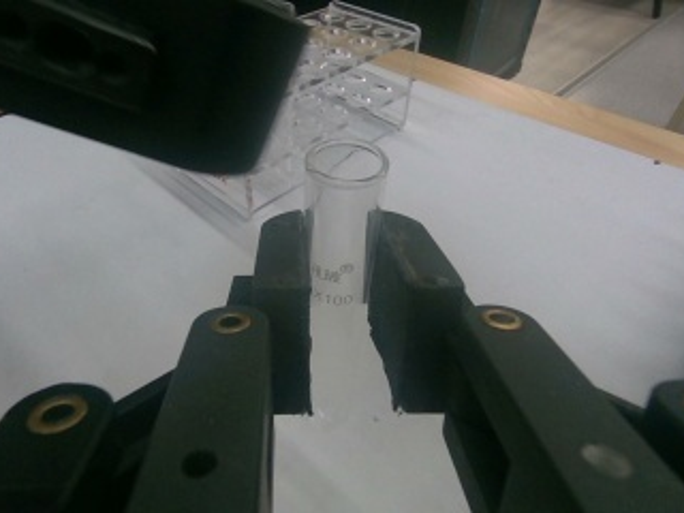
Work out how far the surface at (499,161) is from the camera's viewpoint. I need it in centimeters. about 33.2 cm
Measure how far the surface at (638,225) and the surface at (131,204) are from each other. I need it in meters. about 0.307 m
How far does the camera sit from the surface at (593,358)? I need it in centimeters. about 21.8 cm
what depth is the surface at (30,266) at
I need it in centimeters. about 23.9 cm
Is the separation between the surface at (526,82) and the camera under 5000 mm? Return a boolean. true
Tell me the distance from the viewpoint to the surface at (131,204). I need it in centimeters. about 28.1 cm
